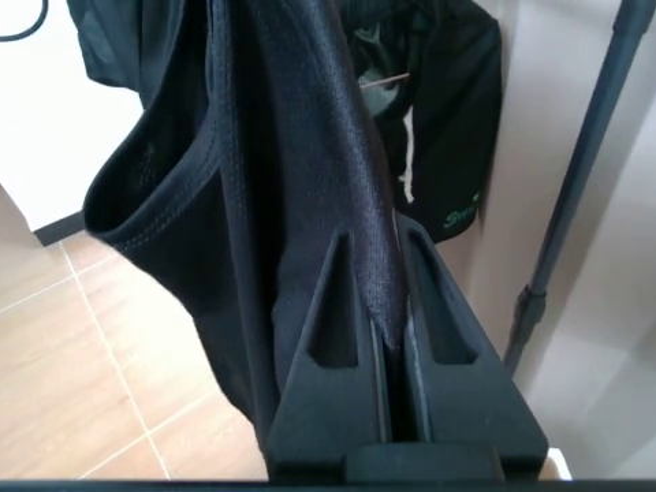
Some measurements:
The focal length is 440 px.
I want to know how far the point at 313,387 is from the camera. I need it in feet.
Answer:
0.3
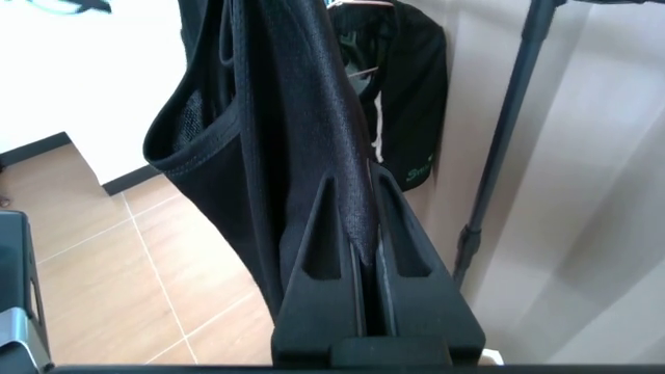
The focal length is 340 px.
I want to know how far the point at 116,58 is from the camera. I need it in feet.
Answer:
5.1
